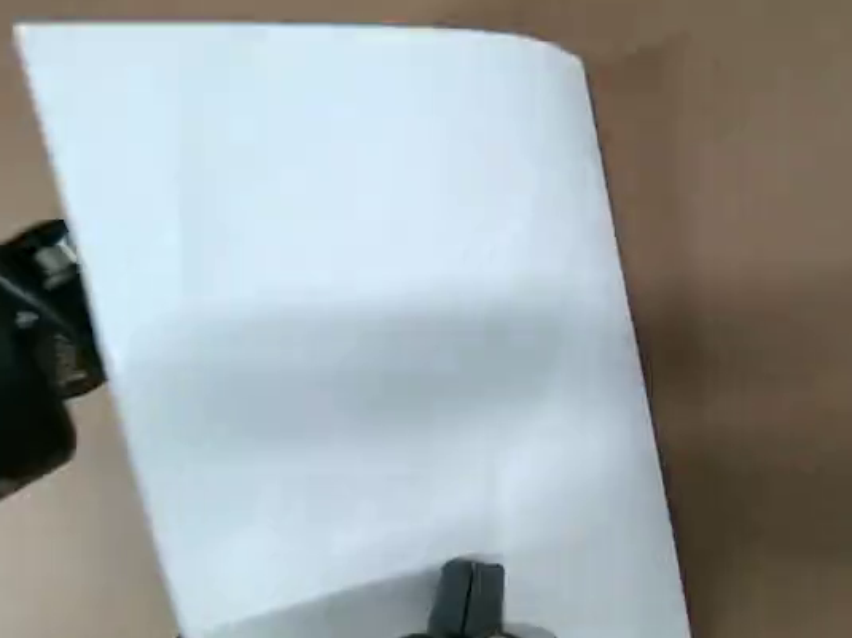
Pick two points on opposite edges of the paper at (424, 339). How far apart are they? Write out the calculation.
Physical span ≈ 13.7 cm
Edges: (114, 399), (626, 301)
Apparent span = √((626 − 114)² + (399 − 301)²) = 521 px
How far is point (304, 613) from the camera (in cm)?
13.9
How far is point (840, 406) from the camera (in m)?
0.17
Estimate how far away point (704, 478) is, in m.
0.20
